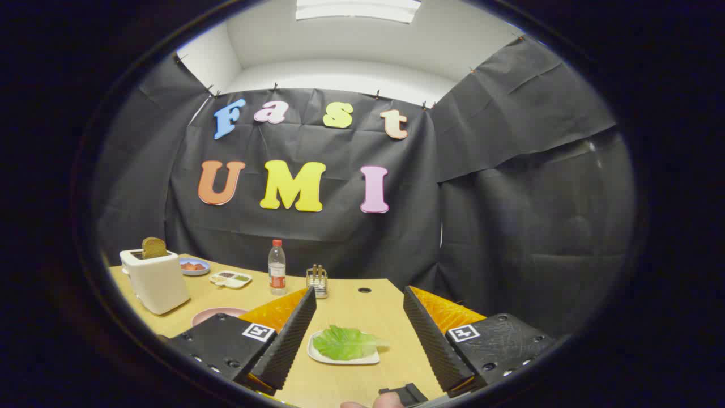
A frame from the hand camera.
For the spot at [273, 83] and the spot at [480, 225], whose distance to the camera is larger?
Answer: The spot at [273, 83].
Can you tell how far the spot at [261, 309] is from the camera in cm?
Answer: 8.7 centimetres.
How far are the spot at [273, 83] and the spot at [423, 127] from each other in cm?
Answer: 128.8 centimetres.
